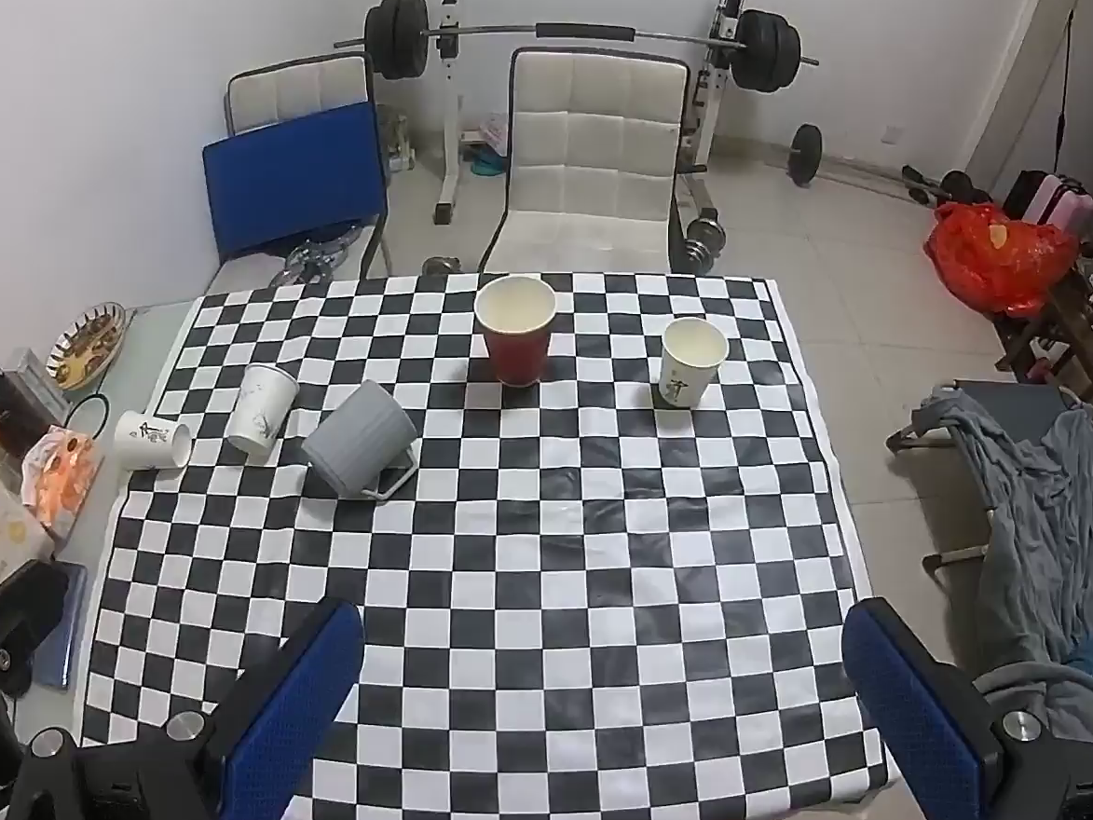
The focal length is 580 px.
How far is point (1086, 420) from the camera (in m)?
1.382
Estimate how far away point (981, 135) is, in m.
2.260
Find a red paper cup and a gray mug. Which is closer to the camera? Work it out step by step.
Red paper cup: pixel (515, 307), depth: about 61.1 cm
Gray mug: pixel (371, 430), depth: about 55.5 cm
Compare the depths: 55.5 < 61.1
Closer to the camera: gray mug
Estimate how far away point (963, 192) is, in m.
2.289
